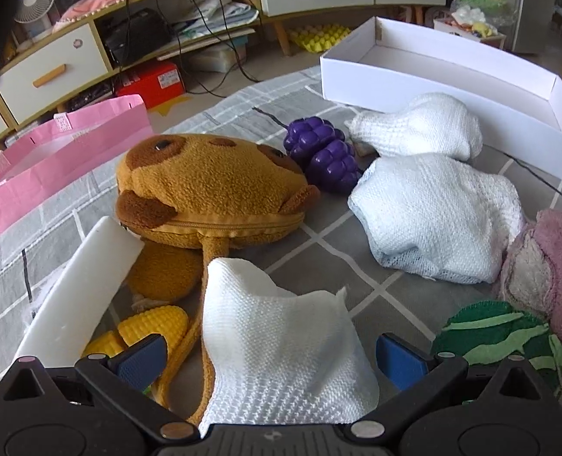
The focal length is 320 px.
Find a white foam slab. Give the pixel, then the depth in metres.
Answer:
(79, 295), 0.124 metres

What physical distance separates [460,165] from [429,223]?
0.04 metres

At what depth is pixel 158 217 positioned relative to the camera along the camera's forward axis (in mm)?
141

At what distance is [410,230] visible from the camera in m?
0.14

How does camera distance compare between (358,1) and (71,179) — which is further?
(358,1)

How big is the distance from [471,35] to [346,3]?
0.47 m

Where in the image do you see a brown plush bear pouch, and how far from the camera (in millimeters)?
[209,187], 146 millimeters

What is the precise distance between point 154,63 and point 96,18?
9.97 inches

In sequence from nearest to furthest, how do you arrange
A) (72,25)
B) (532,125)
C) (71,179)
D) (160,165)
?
(160,165) < (532,125) < (71,179) < (72,25)

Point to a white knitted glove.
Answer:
(278, 351)

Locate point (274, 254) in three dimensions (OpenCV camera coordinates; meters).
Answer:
(-0.004, 0.015, 0.187)

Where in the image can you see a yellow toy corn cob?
(156, 326)

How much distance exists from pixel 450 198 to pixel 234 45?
96.2 cm

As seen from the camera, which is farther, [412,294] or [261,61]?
[261,61]

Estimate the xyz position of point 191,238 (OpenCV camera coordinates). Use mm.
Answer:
(-42, 4, 149)

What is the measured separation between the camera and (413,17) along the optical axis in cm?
113.6

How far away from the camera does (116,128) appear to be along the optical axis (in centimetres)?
27.1

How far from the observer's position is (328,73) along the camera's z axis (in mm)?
262

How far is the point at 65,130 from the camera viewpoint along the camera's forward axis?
32.2 cm

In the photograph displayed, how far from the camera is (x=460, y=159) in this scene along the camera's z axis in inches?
6.63

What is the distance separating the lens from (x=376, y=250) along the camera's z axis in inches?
6.37
